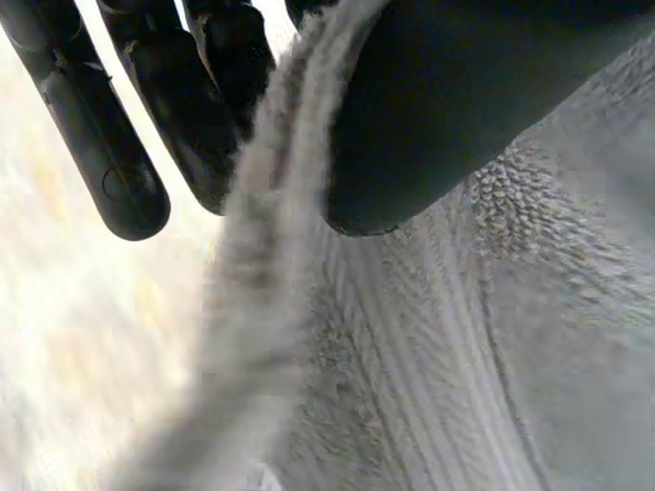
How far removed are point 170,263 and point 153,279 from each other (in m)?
0.023

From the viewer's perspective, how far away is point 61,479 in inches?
19.23

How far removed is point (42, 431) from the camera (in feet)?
1.613

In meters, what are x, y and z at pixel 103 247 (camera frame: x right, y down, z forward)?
(-0.219, 0.002, 0.525)

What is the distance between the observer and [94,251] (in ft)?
1.716

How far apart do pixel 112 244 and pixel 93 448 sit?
0.189m

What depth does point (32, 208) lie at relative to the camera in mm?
519

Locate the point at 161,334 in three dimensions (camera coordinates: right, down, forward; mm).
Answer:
(-158, 85, 521)

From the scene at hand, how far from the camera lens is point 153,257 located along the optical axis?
530 millimetres

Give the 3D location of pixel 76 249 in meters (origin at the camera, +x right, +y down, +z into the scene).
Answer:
(-0.244, 0.004, 0.520)

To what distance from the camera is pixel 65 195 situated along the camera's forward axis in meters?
0.526

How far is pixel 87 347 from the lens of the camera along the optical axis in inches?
20.04

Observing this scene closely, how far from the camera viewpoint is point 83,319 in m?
0.512

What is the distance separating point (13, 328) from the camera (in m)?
0.500

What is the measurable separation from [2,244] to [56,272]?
0.060m
